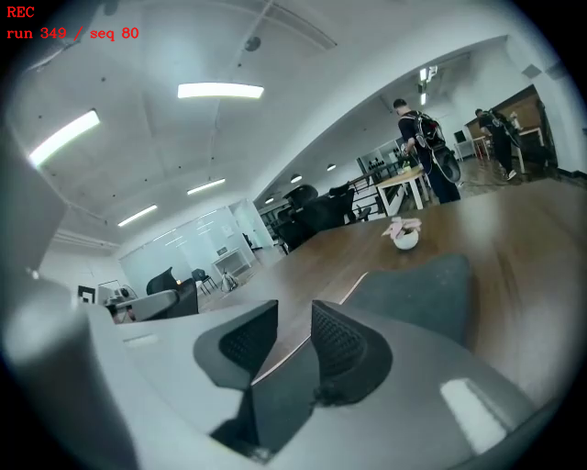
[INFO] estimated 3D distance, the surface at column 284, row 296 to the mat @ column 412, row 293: 33.0 cm
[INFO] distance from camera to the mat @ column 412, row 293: 18.2 cm
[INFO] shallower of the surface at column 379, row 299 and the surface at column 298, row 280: The surface at column 379, row 299
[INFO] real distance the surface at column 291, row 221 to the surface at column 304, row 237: 24.2 cm
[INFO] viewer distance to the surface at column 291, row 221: 142.6 cm
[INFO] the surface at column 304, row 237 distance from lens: 154.1 cm
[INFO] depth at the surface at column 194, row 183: 403.5 cm
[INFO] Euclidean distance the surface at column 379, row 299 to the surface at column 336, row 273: 16.4 cm
